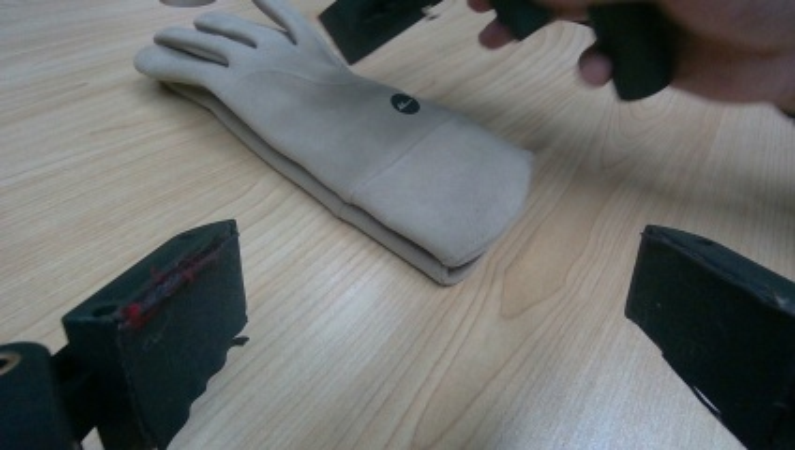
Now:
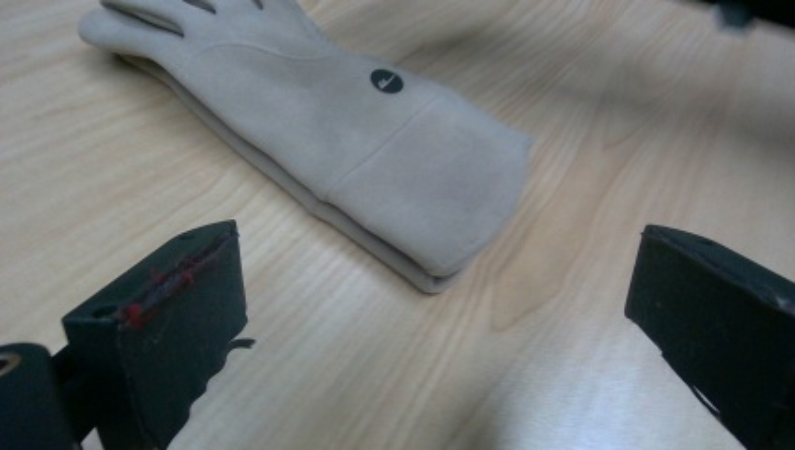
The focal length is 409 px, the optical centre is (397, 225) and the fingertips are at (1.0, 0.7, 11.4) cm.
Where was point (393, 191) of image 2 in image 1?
[411, 194]
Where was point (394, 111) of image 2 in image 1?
[412, 128]
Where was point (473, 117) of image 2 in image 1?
[482, 135]
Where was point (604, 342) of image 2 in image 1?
[603, 336]
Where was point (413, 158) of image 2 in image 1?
[429, 167]
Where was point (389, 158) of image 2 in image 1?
[407, 167]
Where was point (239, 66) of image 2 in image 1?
[275, 89]
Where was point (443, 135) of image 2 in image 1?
[455, 149]
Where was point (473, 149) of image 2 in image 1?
[482, 161]
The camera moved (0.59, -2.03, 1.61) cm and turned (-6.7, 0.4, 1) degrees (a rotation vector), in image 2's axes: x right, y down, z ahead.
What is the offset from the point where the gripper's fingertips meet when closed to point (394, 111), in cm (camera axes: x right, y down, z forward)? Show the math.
In image 1: (412, 128)
Lens distortion: small
Corrected for the turn = (412, 128) rotated by (6.7, -0.4, -1) degrees = (407, 76)
Disparity in y = 76 - 111 = -35 px
Pixels from centre = 76 - 225 = -149 px
Depth = (focal length * move down - pixels from centre * move ahead) / disparity = (409 * (-2.03) - (-149) * 1.61) / (-35) = (-830.27 - (-239.89)) / (-35) = -590.38 / (-35) = 16.9 cm
Right of the camera = (x - centre x) * depth / focal length = (394 - 397) * 16.9 / 409 = -0.1 cm
Down from the camera = (y - centre y) * depth / focal length = (111 - 225) * 16.9 / 409 = -4.7 cm
From the fingertips = (right, down, depth) - fingertips = (-0.1, -4.7, 16.9) - (1.0, 0.7, 11.4) = (-1.1, -5.4, 5.5) cm
If I closed now, would that point be between the fingertips? no
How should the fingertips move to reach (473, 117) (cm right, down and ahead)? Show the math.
In image 1: (482, 135)
Lens distortion: small
Corrected for the turn = (482, 135) rotated by (6.7, -0.4, -1) degrees = (480, 82)
Disparity in y = 82 - 117 = -35 px
Pixels from centre = 82 - 225 = -143 px
Depth = (focal length * move down - pixels from centre * move ahead) / disparity = (409 * (-2.03) - (-143) * 1.61) / (-35) = (-830.27 - (-230.23)) / (-35) = -600.04 / (-35) = 17.1 cm
Right of the camera = (x - centre x) * depth / focal length = (473 - 397) * 17.1 / 409 = 3.2 cm
Down from the camera = (y - centre y) * depth / focal length = (117 - 225) * 17.1 / 409 = -4.5 cm
From the fingertips = (right, down, depth) - fingertips = (3.2, -4.5, 17.1) - (1.0, 0.7, 11.4) = (2.2, -5.2, 5.7) cm
If I closed now, would that point be between the fingertips? no
